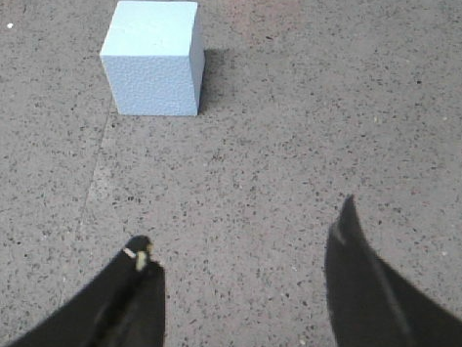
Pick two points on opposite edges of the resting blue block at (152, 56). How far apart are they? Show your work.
Physical span ≈ 8.2 cm
Edge pixels: (152, 2), (152, 114)
Span in the image = 114 − 2 = 112 px
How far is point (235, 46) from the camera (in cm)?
40.8
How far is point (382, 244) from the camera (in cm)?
28.7
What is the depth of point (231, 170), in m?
0.33
